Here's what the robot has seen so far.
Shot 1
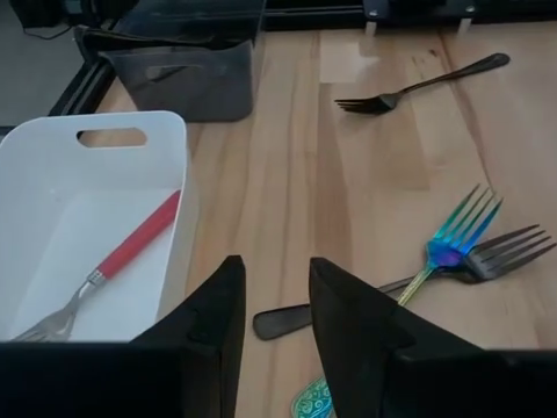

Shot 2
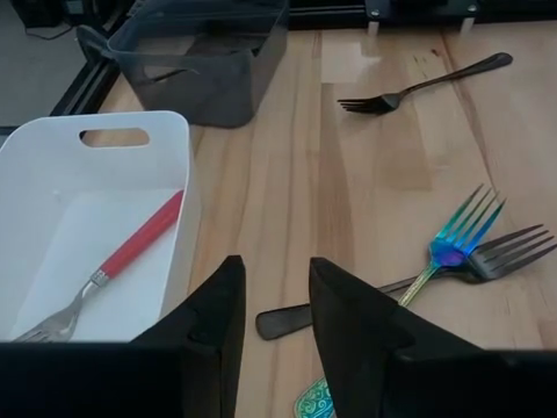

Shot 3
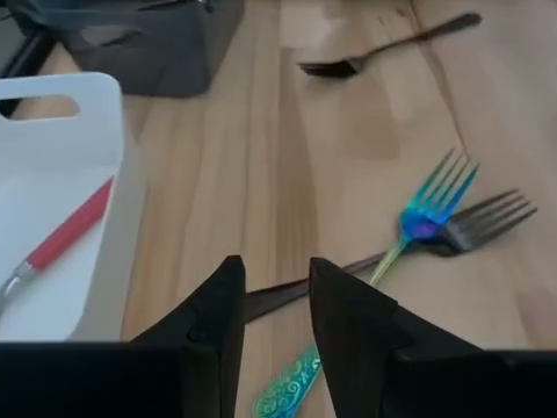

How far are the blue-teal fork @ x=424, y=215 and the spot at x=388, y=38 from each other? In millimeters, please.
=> Measured in 3D, the distance from the blue-teal fork @ x=424, y=215 to the spot at x=388, y=38 is 217 mm.
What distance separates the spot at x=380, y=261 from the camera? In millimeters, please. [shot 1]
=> The spot at x=380, y=261 lies at roughly 276 mm from the camera.
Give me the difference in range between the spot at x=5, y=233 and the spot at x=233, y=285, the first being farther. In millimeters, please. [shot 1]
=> Relative to the camera, the spot at x=5, y=233 is deeper than the spot at x=233, y=285 by 171 mm.
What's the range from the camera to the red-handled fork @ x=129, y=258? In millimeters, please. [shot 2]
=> In camera coordinates, the red-handled fork @ x=129, y=258 has a depth of 276 mm.
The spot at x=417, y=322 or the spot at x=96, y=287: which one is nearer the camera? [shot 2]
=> The nearer to the camera, of the spot at x=417, y=322 and the spot at x=96, y=287, is the spot at x=417, y=322.
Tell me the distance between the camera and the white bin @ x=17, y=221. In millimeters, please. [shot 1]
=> Judging by eye, the white bin @ x=17, y=221 is 268 mm from the camera.
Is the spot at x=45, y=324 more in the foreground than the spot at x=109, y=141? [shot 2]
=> Yes
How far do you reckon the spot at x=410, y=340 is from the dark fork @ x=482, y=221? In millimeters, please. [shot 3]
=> The vector from the spot at x=410, y=340 to the dark fork @ x=482, y=221 has a length of 214 mm.
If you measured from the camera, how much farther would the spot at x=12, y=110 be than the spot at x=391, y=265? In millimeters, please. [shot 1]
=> The spot at x=12, y=110 sits deeper in the scene than the spot at x=391, y=265, by 1537 mm.
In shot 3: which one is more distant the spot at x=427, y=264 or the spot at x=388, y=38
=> Of the spot at x=427, y=264 and the spot at x=388, y=38, the camera is farther from the spot at x=388, y=38.
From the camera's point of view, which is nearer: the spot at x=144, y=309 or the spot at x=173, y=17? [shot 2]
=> Comparing the spot at x=144, y=309 and the spot at x=173, y=17, the smaller distance from the camera belongs to the spot at x=144, y=309.
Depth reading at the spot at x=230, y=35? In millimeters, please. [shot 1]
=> The distance from the camera to the spot at x=230, y=35 is 490 mm.
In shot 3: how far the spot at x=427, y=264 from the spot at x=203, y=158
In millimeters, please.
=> A straight line from the spot at x=427, y=264 to the spot at x=203, y=158 would be 176 mm long.
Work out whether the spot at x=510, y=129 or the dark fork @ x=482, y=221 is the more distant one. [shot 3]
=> Of the two, the spot at x=510, y=129 and the dark fork @ x=482, y=221, the farther is the spot at x=510, y=129.
